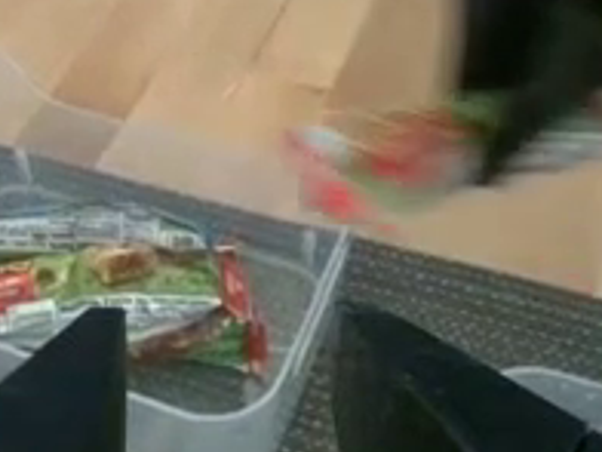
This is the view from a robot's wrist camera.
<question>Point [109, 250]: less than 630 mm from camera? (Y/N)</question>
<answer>Y</answer>
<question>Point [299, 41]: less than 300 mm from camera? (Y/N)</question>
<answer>N</answer>
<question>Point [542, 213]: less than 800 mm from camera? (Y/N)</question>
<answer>Y</answer>
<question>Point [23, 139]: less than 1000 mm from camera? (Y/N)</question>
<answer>Y</answer>
